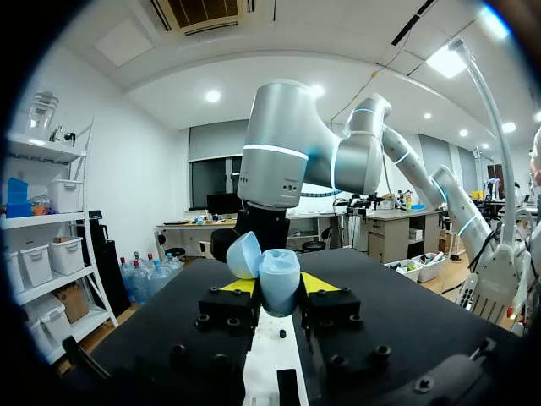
- line length the spot at pixel (189, 87) to the earbud case at (279, 282): 2.43 m
- the earbud case at (279, 282) distance from viewpoint: 0.10 m
- depth at the spot at pixel (326, 220): 2.74 m
- depth to the spot at pixel (137, 156): 1.79 m
- the spot at pixel (189, 87) behind the spot at pixel (405, 330) (depth): 1.45 m
- nearer item, the spot at pixel (412, 277) vs the spot at pixel (155, 188): the spot at pixel (412, 277)
